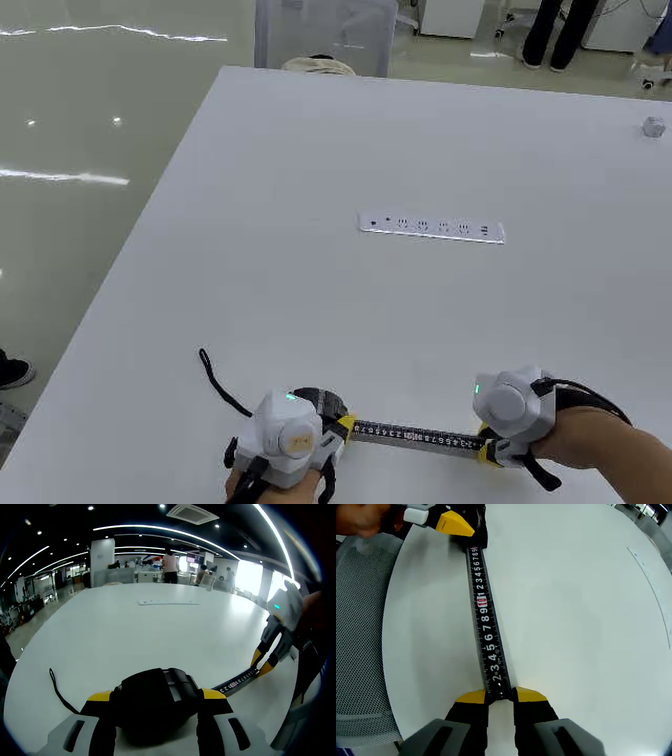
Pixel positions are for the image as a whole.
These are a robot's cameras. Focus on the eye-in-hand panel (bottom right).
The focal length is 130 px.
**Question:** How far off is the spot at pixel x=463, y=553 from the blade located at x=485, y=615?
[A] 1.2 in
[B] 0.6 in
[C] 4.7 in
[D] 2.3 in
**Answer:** [C] 4.7 in

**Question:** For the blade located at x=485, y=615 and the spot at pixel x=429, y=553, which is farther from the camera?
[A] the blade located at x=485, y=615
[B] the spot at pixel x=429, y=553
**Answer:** [B] the spot at pixel x=429, y=553

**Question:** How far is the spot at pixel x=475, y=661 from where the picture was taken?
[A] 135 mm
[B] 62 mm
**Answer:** [A] 135 mm

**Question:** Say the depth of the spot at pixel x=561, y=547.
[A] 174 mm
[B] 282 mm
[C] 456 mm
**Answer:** [A] 174 mm

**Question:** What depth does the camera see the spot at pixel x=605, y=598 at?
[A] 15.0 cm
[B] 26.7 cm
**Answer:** [A] 15.0 cm

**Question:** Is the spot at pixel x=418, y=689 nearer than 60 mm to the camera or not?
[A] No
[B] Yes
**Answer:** [A] No

